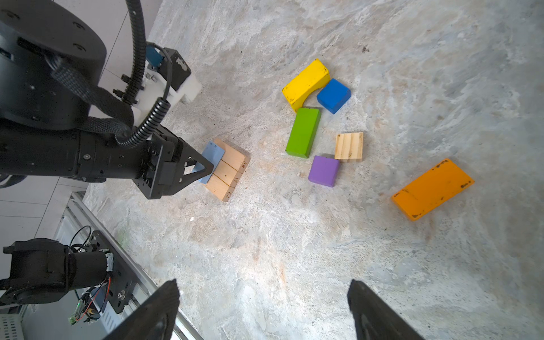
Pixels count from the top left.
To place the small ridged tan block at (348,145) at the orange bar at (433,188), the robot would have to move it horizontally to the right in the image.
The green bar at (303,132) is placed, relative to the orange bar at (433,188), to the left in this shot.
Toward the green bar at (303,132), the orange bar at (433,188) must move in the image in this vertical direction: up.
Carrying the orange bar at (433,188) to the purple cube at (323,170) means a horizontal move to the left in the frame.
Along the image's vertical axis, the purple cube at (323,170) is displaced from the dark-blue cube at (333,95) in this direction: down.
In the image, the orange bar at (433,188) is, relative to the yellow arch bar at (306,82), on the right.
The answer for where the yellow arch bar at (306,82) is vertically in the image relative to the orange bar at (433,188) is up.
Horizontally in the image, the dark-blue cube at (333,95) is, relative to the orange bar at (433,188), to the left.
